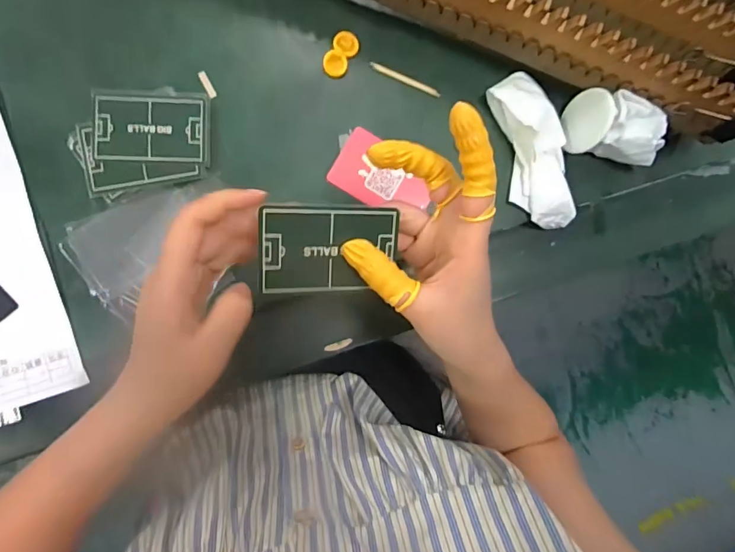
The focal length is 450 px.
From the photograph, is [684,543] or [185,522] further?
[684,543]

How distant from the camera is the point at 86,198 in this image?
1.148ft

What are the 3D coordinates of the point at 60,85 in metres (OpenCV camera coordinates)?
(-0.240, -0.149, 0.353)

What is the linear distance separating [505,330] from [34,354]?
1125mm

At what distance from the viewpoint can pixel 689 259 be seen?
123.9 centimetres

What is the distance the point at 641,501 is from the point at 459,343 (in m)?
1.273

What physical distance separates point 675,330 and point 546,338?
375mm

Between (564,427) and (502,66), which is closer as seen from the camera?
(502,66)

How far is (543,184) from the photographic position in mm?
391

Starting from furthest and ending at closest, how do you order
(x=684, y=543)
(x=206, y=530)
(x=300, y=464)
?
(x=684, y=543) → (x=300, y=464) → (x=206, y=530)

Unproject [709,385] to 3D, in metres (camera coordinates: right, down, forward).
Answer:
(0.966, 0.309, 1.275)

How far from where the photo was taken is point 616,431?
1.227m

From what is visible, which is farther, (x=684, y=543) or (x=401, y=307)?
(x=684, y=543)

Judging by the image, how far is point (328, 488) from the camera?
31.9 centimetres

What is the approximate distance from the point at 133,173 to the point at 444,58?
276 millimetres

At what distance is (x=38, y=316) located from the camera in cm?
34.4

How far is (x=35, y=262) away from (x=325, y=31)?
0.295 m

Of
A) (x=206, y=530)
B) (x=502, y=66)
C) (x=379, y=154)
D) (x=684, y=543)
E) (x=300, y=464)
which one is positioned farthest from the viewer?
(x=684, y=543)

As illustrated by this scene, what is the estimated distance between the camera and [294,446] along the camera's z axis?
0.363 meters

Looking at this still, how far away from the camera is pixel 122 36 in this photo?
366 millimetres

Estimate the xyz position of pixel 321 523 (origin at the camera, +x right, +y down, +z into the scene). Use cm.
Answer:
(-2.9, 15.5, 28.4)

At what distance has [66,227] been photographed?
347 mm

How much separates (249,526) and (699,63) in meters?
0.503
